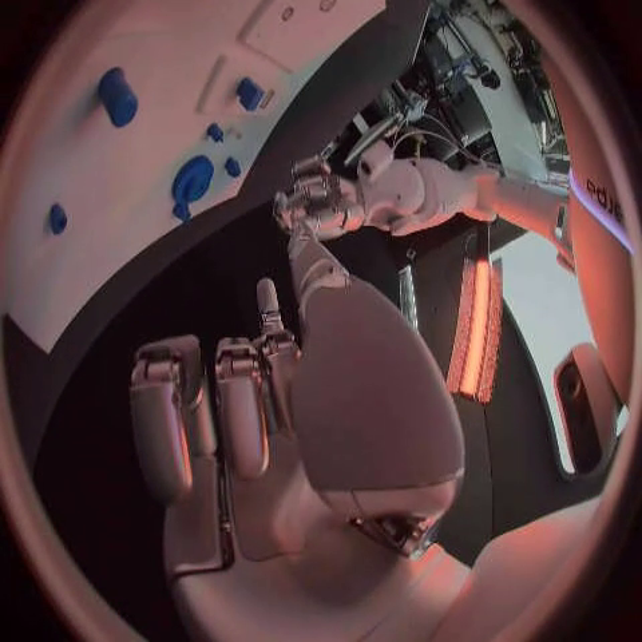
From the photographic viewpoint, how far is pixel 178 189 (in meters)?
0.16

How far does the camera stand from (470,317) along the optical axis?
43.4 centimetres

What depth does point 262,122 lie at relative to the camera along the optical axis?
0.21 metres

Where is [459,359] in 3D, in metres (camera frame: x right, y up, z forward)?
(0.422, -0.092, 0.427)

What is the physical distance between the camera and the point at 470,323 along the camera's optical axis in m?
0.43

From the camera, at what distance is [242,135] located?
0.20m

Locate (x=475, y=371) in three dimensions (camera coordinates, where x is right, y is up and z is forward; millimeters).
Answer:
(456, -117, 389)

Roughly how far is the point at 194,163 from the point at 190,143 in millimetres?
25

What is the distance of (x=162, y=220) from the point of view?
7.38 inches

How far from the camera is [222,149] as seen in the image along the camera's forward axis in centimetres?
19.1

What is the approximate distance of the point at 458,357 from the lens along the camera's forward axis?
0.43 m

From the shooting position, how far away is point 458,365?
424 millimetres

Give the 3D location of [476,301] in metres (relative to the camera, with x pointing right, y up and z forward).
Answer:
(0.504, 0.045, 0.431)
